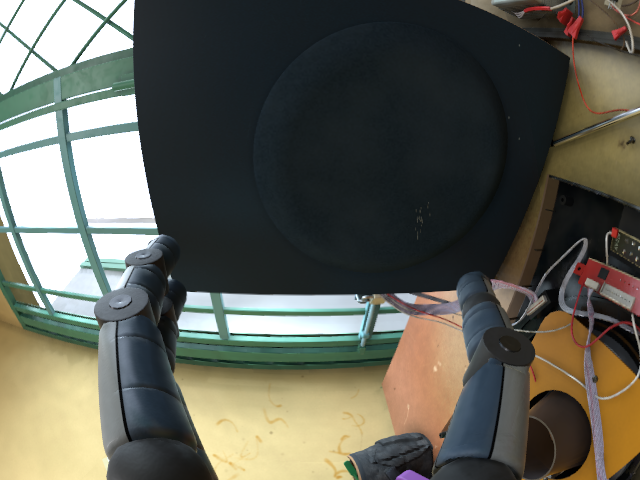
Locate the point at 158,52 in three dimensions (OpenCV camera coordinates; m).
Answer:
(-0.108, -0.125, 0.138)

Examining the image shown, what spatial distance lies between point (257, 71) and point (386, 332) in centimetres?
74.7

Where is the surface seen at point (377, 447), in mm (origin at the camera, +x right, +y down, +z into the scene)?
(104, 374, 406)

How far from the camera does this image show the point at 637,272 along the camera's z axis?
0.104 meters

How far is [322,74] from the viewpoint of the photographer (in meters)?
0.153

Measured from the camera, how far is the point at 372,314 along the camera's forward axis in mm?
654

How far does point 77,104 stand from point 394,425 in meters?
0.968

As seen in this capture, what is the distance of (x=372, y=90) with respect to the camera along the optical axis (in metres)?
0.162

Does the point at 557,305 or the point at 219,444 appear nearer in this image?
the point at 557,305

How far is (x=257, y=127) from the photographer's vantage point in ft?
0.583

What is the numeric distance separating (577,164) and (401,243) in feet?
0.613

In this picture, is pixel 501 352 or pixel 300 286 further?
pixel 300 286

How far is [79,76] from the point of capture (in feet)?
1.078

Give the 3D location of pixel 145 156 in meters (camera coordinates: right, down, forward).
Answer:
(-0.132, -0.063, 0.179)

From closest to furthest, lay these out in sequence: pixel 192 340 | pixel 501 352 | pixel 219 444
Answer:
pixel 501 352 < pixel 219 444 < pixel 192 340

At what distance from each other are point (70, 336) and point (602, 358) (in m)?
1.198

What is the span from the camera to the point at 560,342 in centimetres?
15.1

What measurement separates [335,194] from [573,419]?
0.250 meters

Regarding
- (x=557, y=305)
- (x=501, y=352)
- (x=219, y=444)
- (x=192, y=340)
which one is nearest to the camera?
(x=501, y=352)

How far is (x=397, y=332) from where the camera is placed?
0.768m

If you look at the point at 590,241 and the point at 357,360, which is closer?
the point at 590,241

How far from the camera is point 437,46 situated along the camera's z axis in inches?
5.71

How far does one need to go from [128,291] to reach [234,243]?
162mm
